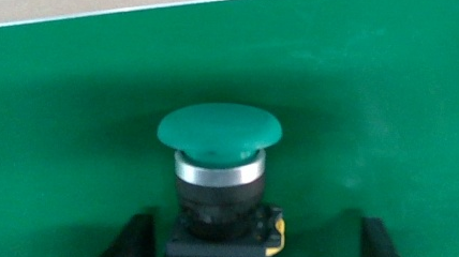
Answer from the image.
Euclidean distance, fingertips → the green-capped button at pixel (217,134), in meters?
0.053
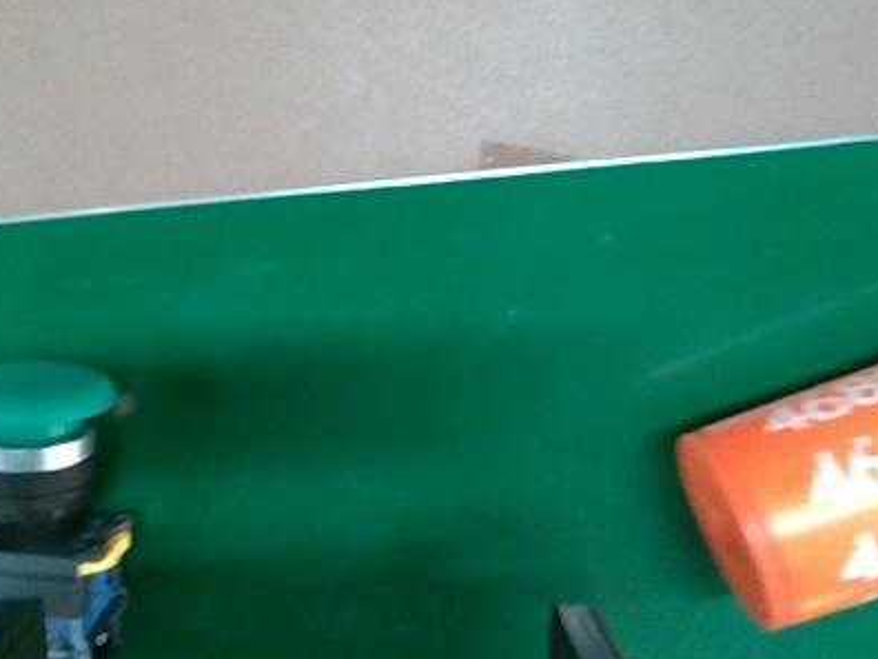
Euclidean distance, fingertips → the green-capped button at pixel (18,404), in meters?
0.085
